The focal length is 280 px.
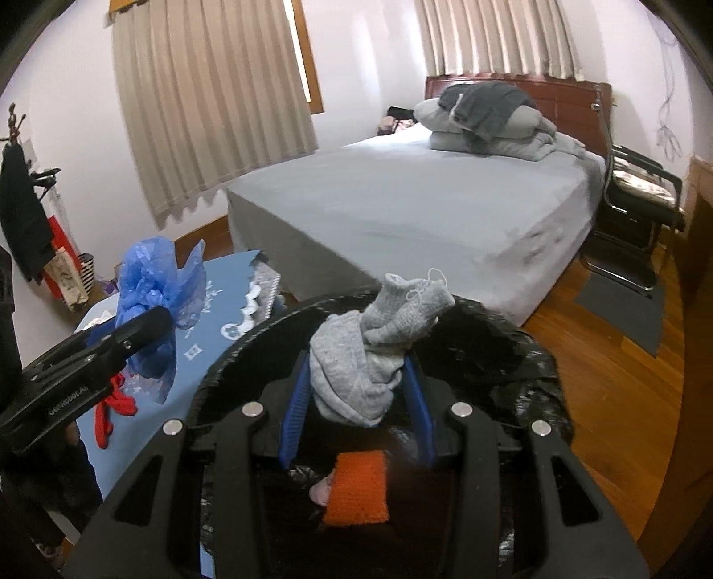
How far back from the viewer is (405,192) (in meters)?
0.764

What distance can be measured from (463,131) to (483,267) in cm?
105.9

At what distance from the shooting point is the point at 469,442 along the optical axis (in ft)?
0.198

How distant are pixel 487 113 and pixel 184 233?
2.282 meters

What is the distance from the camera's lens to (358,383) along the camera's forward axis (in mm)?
109

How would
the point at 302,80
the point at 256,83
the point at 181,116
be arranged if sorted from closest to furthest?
1. the point at 181,116
2. the point at 256,83
3. the point at 302,80

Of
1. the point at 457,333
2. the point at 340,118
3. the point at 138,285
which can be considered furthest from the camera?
the point at 340,118

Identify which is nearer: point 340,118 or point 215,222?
point 215,222

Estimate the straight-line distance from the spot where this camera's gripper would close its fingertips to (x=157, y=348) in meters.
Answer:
0.125

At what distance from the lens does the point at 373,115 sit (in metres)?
2.469

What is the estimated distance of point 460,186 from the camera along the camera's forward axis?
2.459 feet

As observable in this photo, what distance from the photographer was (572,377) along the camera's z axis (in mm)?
627

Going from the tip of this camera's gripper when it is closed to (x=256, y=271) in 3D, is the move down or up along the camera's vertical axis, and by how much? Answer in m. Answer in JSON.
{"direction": "up", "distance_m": 0.075}

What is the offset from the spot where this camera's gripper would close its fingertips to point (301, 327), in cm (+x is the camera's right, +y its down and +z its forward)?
(-6.8, 0.5, 18.4)

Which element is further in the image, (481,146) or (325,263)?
(481,146)

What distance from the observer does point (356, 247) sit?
58.2cm

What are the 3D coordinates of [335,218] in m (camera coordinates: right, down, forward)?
(-0.059, -0.196, 0.703)

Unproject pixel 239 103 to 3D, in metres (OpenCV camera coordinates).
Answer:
(-0.944, -1.494, 1.628)

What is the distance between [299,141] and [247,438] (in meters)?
2.478

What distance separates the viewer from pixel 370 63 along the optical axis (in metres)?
2.128

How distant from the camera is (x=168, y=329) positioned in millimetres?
135

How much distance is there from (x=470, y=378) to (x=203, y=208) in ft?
7.570

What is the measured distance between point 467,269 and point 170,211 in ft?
7.338

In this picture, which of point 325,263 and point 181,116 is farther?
point 181,116

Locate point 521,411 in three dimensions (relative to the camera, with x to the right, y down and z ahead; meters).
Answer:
(0.128, 0.094, 0.172)

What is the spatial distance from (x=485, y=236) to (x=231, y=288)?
480 mm

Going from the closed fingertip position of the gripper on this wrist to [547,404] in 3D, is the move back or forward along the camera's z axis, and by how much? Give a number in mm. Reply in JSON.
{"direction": "forward", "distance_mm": 30}
